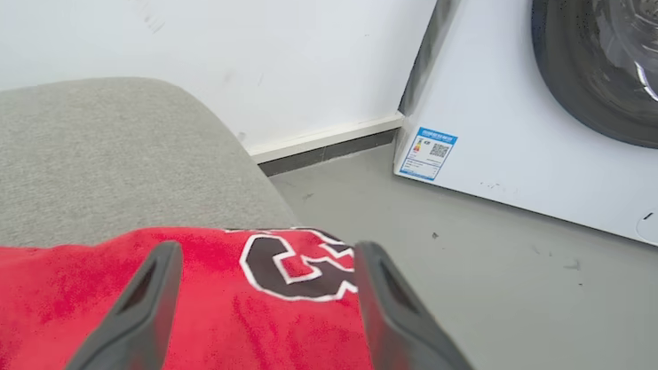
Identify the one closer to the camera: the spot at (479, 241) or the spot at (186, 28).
The spot at (186, 28).
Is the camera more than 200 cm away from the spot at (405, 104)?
No.
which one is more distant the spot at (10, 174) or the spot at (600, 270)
The spot at (600, 270).
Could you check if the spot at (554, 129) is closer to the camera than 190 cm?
Yes.
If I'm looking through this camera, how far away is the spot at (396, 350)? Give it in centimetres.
8.0 cm.
